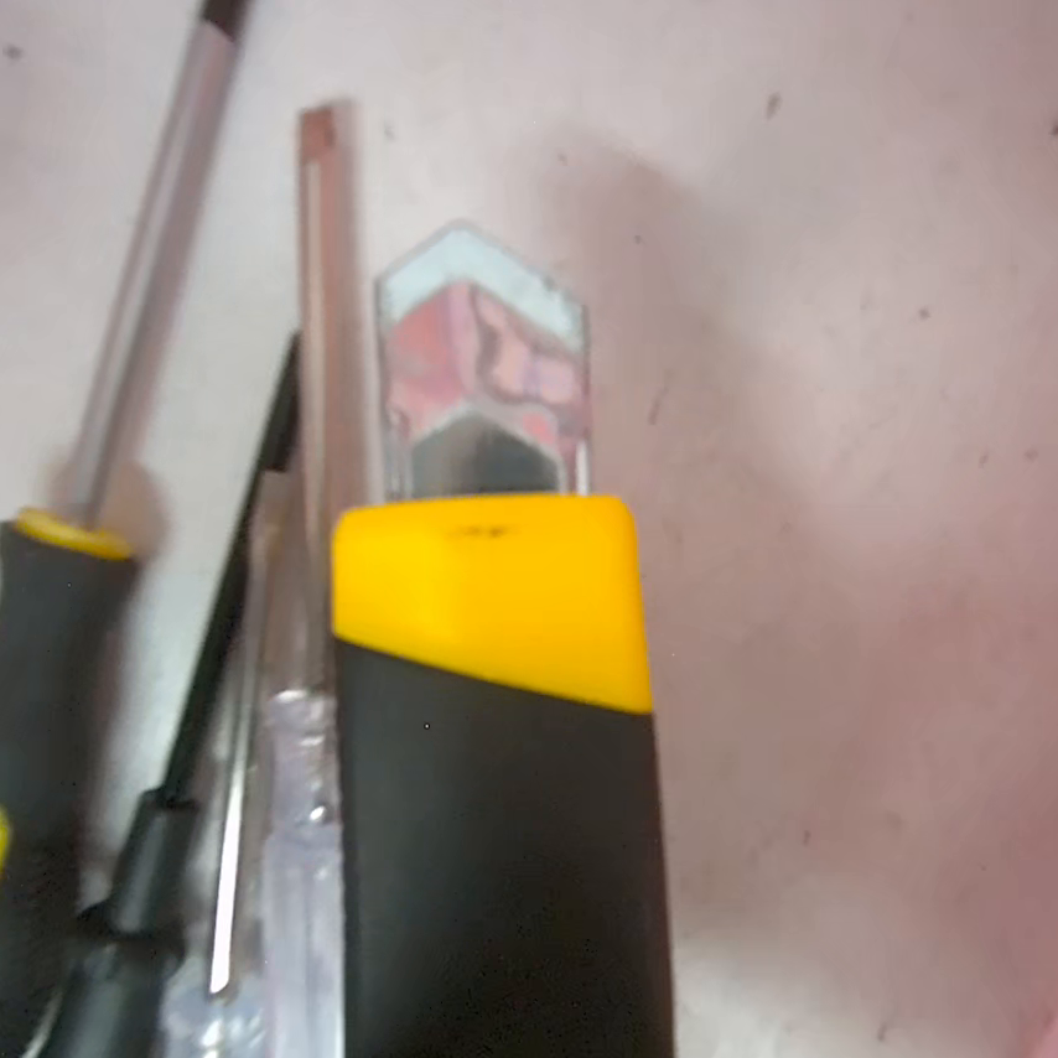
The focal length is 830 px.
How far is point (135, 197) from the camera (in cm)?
11.3
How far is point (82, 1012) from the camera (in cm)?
11.5
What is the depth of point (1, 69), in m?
0.112
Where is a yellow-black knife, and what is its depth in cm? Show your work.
Pixel: (498, 746)
Edge pixels: (342, 812), (658, 807)
Size in the image = sqrt((658 - 342)^2 + (812 - 807)^2) = 316 px
True size ≈ 3.0 cm
Depth = focal length * true size / size in the image = 830 * 3.0 / 316 = 7.9 cm
